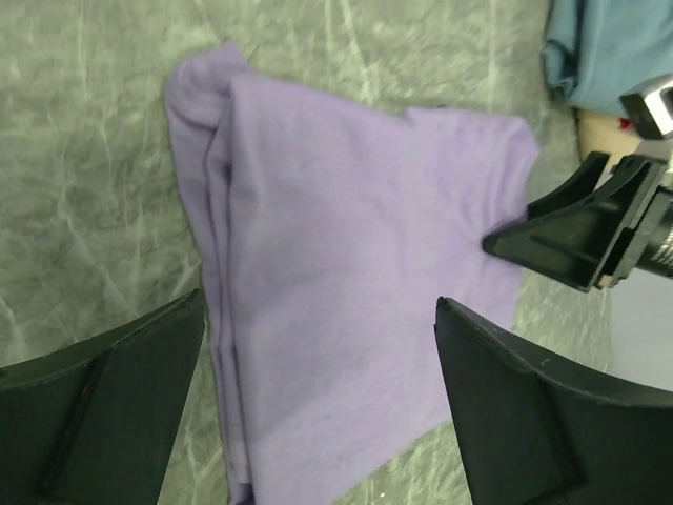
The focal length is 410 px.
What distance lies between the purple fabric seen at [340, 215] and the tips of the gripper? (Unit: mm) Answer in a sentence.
The distance separating the purple fabric seen at [340, 215] from the fingertips is 86 millimeters.
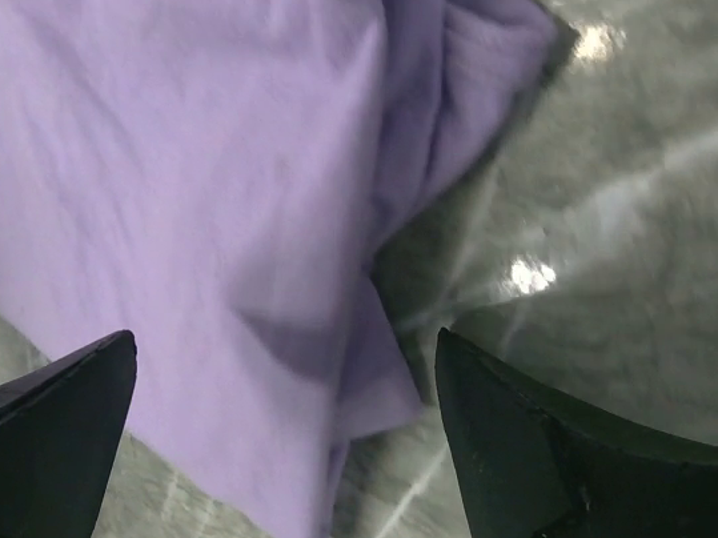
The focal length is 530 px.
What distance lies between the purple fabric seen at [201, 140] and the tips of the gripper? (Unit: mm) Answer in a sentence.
The distance separating the purple fabric seen at [201, 140] from the fingertips is 66 millimeters.
